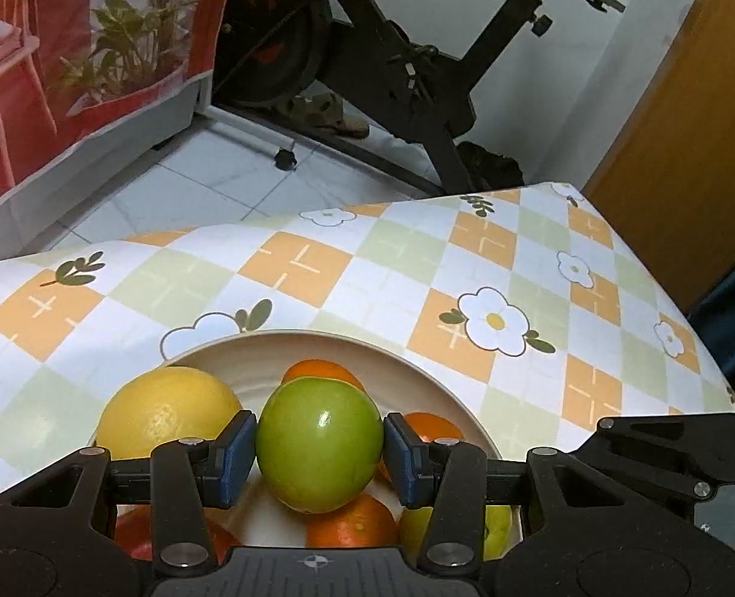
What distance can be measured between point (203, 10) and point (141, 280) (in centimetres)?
87.4

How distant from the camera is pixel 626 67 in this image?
0.88 meters

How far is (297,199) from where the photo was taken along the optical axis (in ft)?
3.44

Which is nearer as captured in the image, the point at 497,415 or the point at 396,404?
the point at 396,404

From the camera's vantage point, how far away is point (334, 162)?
3.839ft

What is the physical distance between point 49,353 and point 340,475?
163 mm

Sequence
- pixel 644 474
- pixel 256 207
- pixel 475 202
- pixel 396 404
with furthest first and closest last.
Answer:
pixel 256 207 > pixel 475 202 > pixel 396 404 > pixel 644 474

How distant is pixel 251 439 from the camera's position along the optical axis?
130mm

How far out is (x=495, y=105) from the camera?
1.17m

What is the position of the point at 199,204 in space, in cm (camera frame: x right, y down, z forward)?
(-37.7, -21.6, 96.0)

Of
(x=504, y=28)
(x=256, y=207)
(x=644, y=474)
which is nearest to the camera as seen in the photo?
(x=644, y=474)

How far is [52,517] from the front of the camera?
0.06 metres

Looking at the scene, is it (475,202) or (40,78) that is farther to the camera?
(40,78)

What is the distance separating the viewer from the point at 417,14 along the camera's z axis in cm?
105.7

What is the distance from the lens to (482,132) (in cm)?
124.1

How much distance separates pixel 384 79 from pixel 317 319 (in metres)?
0.91

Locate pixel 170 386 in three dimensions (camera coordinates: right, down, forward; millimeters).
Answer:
(-67, 30, 141)

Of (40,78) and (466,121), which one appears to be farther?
(466,121)

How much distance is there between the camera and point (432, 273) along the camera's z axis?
0.971 ft

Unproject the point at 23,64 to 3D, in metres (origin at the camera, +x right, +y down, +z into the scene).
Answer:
(-0.509, -0.372, 0.469)

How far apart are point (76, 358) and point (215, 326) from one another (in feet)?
0.25

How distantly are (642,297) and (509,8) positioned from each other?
712 mm

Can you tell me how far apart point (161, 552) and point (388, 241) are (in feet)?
0.86
